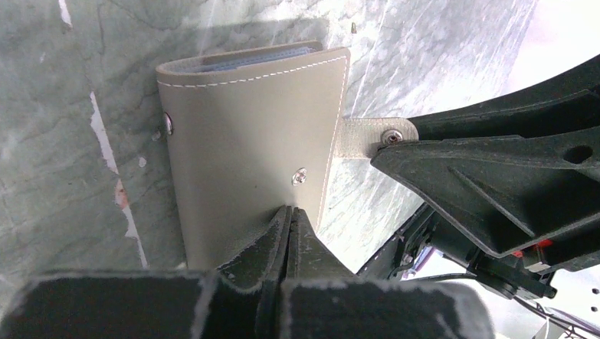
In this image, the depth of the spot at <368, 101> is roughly 20.0 cm.
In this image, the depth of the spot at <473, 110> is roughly 15.5 cm.
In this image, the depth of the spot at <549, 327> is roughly 72.0 cm.
